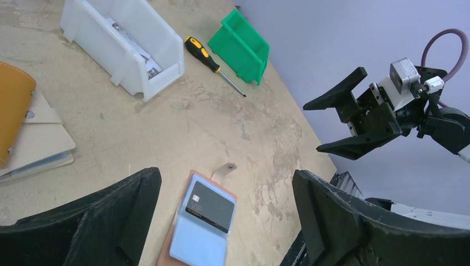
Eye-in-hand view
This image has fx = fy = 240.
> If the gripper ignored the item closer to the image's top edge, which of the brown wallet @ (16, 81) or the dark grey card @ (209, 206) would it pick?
the dark grey card
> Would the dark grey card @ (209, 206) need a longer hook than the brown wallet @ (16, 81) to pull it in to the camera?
yes
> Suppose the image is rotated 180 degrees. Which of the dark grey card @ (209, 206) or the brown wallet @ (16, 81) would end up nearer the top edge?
the dark grey card
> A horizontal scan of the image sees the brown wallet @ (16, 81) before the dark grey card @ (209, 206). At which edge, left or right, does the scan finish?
right
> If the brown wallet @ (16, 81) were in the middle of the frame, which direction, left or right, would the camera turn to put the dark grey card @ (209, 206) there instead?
right
